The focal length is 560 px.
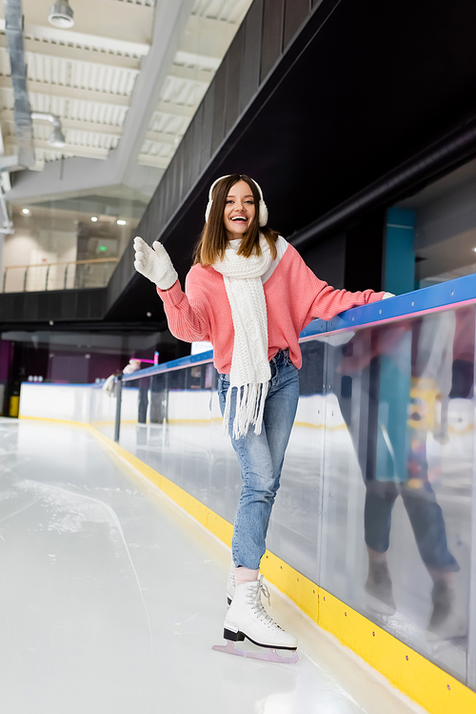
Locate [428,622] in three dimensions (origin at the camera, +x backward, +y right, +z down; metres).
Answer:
(-1.26, 0.43, 0.60)

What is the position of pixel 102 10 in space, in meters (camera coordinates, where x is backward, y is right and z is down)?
(-7.90, -1.91, -4.86)

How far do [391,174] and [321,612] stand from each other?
4097mm

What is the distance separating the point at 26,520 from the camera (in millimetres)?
3168

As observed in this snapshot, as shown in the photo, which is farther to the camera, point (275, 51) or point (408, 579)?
point (275, 51)

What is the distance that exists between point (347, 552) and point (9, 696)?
94 centimetres

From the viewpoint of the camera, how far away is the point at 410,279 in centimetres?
539

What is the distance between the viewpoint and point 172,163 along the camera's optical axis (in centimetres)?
709

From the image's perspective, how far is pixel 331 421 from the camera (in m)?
1.86

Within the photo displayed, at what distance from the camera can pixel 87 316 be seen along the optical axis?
48.3 ft

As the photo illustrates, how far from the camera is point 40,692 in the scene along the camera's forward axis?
1255 mm

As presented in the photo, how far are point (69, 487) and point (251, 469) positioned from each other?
3088mm

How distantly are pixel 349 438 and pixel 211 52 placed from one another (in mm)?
5156

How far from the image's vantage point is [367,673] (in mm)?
1407

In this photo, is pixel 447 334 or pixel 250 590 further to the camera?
pixel 250 590

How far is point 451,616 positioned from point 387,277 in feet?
15.4

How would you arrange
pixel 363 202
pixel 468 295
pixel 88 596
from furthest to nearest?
pixel 363 202 → pixel 88 596 → pixel 468 295

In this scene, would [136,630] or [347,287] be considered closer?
[136,630]

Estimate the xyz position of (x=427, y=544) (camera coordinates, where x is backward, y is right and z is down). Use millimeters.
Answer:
(-1297, 439, 433)

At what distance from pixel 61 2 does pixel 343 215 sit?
14.6 ft

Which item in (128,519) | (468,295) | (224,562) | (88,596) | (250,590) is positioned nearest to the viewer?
(468,295)

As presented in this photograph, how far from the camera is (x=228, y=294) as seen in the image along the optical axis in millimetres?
1563

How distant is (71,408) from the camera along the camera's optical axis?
14.2m
